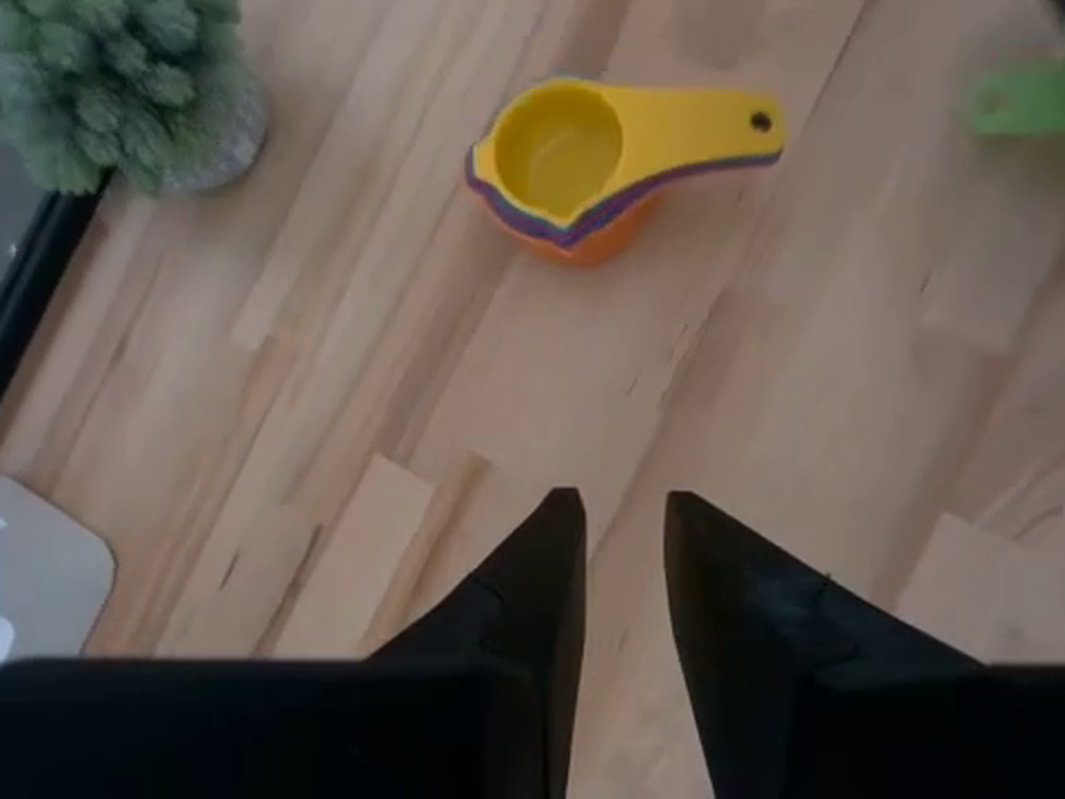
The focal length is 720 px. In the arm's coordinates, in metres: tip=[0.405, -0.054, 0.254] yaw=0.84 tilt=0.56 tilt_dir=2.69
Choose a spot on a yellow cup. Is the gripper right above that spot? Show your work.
Yellow cup: pixel (589, 160)
Where the gripper would land: (683, 542)
Error right in the picture ≈ -0.038 m
Error up in the picture ≈ 0.179 m
Picture right, in the arm's axes = (cos(yaw), sin(yaw)) = (cos(0.84), sin(0.84)) = (0.667, 0.745)
Picture up, in the arm's axes = (-sin(yaw), cos(yaw)) = (-0.745, 0.667)
Move = error right × picture right + error up × picture up = -0.038 × (0.667, 0.745) + 0.179 × (-0.745, 0.667) = (-0.159, 0.091) m
Goal = tip + move = (0.405, -0.054) + (-0.159, 0.091) = (0.246, 0.037) m
Distance to move = √((-0.159)² + 0.091²) = 0.183 m
Lined up (within 0.02 m)? 0.183 ≥ 0.02, so no
